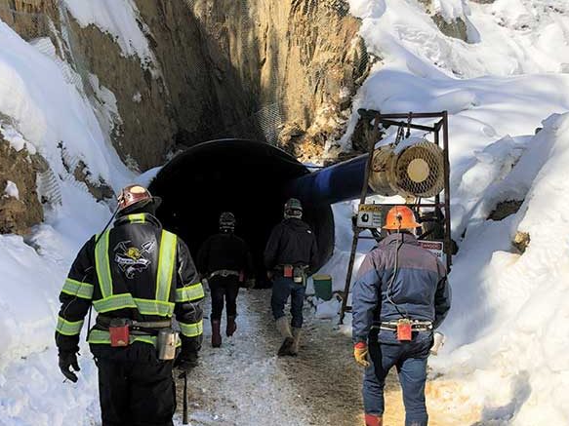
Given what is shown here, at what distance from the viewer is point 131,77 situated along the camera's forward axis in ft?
49.2

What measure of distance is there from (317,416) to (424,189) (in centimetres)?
267

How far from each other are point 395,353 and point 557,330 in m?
1.83

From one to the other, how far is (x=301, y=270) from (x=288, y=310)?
2.25 m

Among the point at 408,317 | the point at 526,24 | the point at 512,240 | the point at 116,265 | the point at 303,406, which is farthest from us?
the point at 526,24

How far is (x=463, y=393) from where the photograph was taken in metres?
5.47

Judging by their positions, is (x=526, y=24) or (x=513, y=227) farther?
(x=526, y=24)

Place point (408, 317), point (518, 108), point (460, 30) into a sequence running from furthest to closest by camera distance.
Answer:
point (460, 30) → point (518, 108) → point (408, 317)

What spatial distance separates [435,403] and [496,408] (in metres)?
0.61

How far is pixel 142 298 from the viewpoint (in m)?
3.59

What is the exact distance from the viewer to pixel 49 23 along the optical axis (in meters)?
10.9

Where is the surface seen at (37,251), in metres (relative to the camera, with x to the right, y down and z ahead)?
(-2.83, 0.45, 6.66)

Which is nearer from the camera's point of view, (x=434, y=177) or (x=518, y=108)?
(x=434, y=177)

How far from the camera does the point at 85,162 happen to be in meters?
9.45

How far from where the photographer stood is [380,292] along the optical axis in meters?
4.30

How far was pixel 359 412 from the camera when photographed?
546 centimetres

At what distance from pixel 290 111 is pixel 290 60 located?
60.2 inches

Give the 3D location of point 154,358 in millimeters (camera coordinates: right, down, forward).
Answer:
(-793, 888, 3570)

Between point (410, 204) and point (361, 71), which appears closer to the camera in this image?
point (410, 204)

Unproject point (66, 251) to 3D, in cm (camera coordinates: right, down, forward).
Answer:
(-264, 46, 706)

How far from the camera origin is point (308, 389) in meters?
6.04

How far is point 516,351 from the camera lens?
5458 millimetres

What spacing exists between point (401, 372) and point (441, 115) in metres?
4.32
